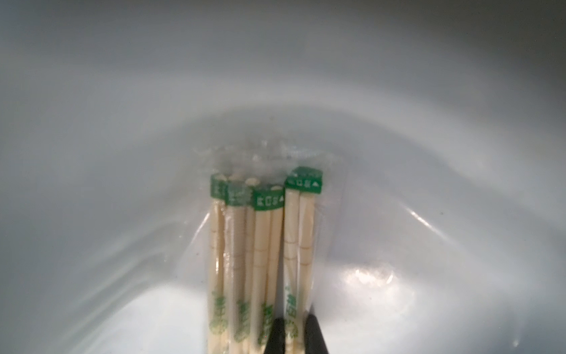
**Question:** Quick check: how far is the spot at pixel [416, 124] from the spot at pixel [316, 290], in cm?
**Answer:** 6.4

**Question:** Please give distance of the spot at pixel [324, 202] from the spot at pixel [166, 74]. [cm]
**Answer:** 6.1

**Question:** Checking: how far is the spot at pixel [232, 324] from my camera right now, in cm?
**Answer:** 8.7

